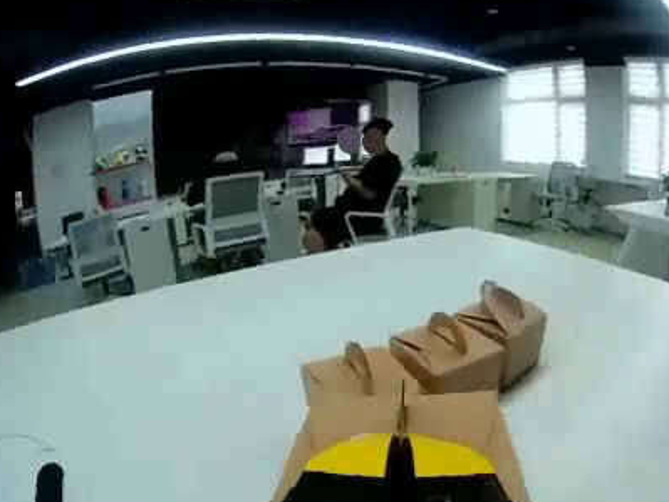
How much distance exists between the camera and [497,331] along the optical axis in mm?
381

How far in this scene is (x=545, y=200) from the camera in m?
4.203

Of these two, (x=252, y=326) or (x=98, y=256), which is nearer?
(x=252, y=326)

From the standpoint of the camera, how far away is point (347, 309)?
2.256 feet

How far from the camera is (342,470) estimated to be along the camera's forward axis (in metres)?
0.085

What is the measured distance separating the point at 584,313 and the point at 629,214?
177.8 centimetres

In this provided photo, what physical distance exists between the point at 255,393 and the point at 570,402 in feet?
1.364

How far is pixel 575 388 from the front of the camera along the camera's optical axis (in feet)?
1.172

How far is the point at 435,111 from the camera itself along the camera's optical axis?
6358 mm

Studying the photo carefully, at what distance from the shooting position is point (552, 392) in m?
0.364

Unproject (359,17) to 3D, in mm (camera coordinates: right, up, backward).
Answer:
(167, 2537, -3243)

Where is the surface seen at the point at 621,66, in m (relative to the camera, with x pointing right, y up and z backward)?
(3.685, 2.643, -3.106)

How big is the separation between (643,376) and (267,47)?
5088 millimetres

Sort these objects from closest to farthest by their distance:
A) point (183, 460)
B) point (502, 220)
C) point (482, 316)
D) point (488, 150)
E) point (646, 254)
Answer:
1. point (183, 460)
2. point (482, 316)
3. point (646, 254)
4. point (502, 220)
5. point (488, 150)

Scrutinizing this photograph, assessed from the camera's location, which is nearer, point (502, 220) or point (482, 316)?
point (482, 316)

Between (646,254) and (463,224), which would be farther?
(463,224)

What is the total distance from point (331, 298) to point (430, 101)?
6.736 meters

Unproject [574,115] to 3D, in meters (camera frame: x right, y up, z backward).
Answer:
(3.339, 2.058, -3.970)

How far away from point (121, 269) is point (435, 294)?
9.449ft

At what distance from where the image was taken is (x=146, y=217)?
2.831 meters

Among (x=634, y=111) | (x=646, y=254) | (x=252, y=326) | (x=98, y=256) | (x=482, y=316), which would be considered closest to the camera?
(x=482, y=316)

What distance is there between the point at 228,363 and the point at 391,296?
36.5 cm

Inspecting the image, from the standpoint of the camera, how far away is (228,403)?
1.402ft
